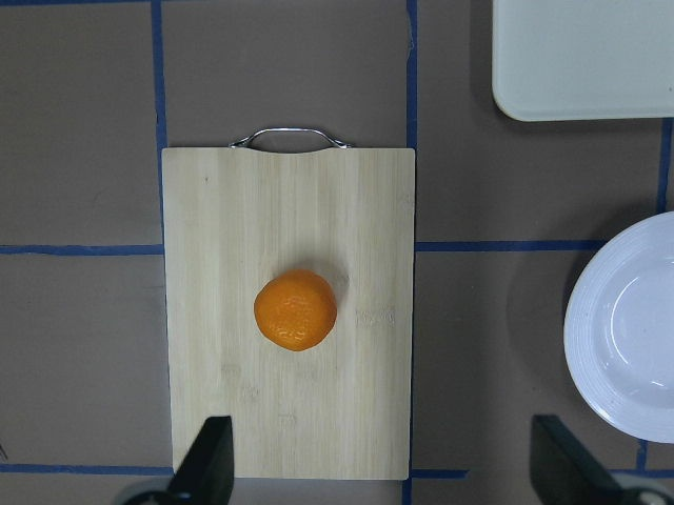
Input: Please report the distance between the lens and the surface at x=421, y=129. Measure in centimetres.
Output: About 46.7 centimetres.
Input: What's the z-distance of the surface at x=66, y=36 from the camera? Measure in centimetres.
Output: Estimated at 46.9 centimetres.
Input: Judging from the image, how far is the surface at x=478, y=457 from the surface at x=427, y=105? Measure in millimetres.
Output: The distance is about 357 millimetres.
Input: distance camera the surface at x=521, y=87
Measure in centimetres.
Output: The camera is 45.6 centimetres from the surface at x=521, y=87.
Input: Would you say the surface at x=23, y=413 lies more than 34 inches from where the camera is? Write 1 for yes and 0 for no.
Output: 0
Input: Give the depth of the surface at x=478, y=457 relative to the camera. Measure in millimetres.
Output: The camera is 502 millimetres from the surface at x=478, y=457.
